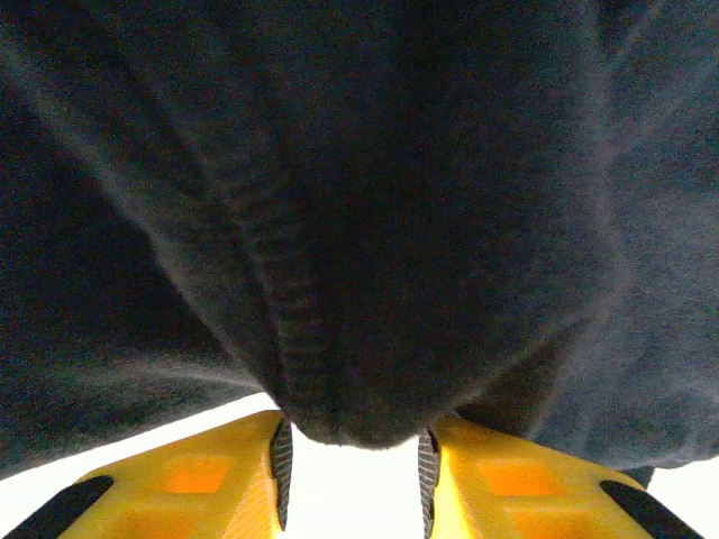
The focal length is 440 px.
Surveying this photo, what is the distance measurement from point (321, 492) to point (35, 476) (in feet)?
0.25

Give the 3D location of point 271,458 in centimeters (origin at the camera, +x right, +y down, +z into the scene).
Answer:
(-1.4, 3.2, 7.5)

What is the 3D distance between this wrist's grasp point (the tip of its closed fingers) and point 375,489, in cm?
6.7

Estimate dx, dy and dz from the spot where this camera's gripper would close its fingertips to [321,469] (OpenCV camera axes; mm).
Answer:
(-10, 27, 42)

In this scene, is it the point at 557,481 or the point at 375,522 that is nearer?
the point at 557,481

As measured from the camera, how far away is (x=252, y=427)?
0.269 ft

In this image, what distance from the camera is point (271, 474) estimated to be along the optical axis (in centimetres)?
7.4

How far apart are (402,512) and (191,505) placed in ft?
0.39

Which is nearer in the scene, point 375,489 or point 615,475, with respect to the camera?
point 615,475

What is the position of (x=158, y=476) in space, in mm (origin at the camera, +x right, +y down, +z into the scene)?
(-29, 31, 66)

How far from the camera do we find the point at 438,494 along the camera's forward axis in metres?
0.08

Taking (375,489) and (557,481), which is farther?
(375,489)

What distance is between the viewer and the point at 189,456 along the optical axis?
0.07 meters

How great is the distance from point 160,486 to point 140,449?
0.05 metres

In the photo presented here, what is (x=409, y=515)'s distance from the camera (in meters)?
0.16

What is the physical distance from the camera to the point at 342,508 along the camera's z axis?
143 mm

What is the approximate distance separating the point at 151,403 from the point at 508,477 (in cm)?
7.1

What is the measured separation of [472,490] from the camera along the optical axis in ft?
0.20

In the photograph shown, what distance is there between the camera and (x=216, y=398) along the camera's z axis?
101mm

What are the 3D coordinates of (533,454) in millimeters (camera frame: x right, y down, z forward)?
(30, 30, 72)

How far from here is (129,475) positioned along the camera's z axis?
2.55 inches

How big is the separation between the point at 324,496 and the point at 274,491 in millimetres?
69

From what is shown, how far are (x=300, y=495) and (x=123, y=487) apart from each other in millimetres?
84

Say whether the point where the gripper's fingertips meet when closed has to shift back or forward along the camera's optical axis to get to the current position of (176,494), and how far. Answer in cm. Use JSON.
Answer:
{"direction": "back", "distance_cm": 3.4}

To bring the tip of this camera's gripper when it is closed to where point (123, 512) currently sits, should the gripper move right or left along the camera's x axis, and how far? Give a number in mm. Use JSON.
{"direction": "left", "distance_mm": 31}
